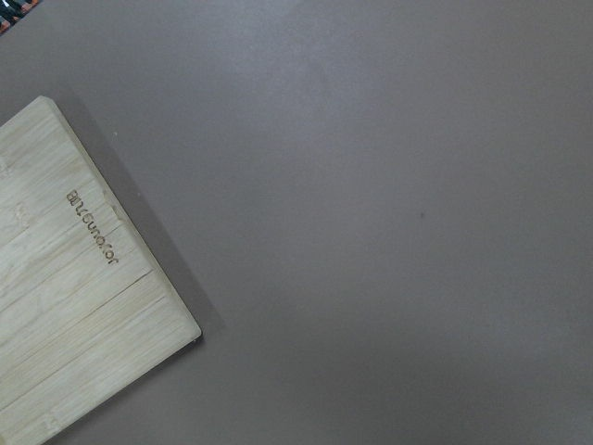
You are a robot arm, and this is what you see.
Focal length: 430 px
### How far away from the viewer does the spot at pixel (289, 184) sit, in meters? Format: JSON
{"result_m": 0.350}

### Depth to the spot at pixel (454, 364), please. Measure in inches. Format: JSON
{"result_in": 12.9}

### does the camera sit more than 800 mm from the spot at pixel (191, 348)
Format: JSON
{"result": false}

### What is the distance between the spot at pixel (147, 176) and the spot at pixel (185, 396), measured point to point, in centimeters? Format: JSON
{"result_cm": 18.7}

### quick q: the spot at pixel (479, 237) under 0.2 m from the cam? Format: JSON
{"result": false}

